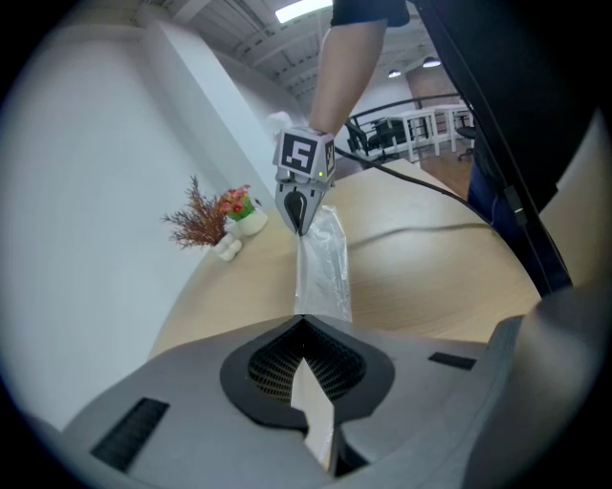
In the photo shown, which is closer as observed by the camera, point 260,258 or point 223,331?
point 223,331

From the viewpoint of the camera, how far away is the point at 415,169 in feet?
1.18

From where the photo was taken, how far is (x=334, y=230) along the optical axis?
0.34 m

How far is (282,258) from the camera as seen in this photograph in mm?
372

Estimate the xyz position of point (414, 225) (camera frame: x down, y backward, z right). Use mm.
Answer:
(-33, -238, 216)

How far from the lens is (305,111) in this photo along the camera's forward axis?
3.70m

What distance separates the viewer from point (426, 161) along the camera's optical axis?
1.63 m

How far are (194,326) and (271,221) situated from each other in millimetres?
471

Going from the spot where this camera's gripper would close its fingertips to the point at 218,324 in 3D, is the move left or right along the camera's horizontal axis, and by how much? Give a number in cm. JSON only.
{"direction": "left", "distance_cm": 22.0}

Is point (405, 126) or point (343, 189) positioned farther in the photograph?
point (405, 126)

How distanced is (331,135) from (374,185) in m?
0.27

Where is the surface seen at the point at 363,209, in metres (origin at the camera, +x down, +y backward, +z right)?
(-0.086, -0.350, 0.157)

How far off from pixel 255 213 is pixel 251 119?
1.08 m

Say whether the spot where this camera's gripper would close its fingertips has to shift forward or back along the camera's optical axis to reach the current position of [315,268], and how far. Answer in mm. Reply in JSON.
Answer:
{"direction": "forward", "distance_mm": 157}

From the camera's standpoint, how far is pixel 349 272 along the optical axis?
24.6 cm

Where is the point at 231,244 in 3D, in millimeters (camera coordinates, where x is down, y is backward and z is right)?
(4, -503, -260)

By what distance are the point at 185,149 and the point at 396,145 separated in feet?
10.14

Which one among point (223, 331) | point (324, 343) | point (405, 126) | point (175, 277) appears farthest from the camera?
point (405, 126)

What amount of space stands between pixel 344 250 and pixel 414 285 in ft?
0.47

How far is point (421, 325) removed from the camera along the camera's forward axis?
0.14m

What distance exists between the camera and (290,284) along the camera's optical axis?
297mm

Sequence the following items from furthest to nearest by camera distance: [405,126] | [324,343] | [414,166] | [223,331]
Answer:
[405,126], [414,166], [223,331], [324,343]

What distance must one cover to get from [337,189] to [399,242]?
33.9 cm

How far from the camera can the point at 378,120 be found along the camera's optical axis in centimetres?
193.4

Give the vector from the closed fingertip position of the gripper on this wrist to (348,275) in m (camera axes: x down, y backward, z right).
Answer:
(0.004, -0.133, 0.072)

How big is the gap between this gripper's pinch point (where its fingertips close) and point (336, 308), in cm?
11.6

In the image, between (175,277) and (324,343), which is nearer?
(324,343)
